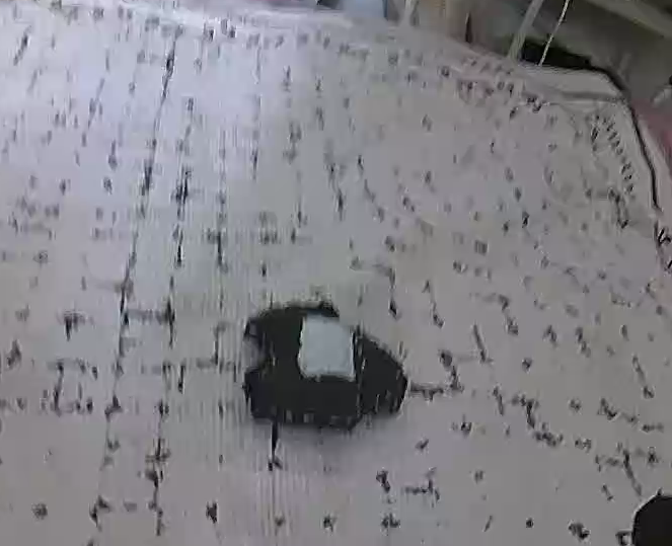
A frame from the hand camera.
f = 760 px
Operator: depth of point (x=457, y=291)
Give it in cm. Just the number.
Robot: 36.9
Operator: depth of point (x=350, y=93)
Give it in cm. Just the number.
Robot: 51.4
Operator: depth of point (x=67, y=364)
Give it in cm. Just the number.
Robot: 27.6
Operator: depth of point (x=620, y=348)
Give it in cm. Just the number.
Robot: 38.1
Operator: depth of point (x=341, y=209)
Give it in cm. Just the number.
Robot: 39.7
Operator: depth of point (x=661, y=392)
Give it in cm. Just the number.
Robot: 36.6
